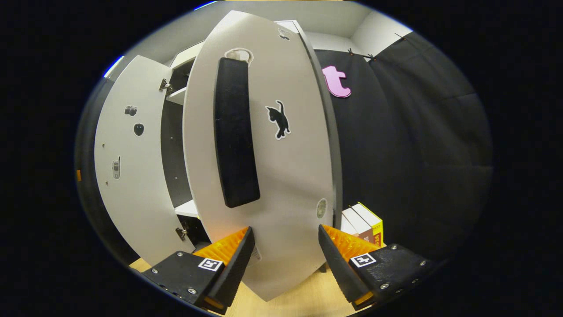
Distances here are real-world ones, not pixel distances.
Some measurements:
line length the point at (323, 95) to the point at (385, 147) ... 68.6 cm.
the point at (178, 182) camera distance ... 40.1 cm.
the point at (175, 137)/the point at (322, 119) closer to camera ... The point at (322, 119).
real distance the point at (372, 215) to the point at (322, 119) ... 33.9 cm.
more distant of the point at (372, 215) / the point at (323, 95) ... The point at (372, 215).
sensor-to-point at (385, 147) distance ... 68.2 cm.
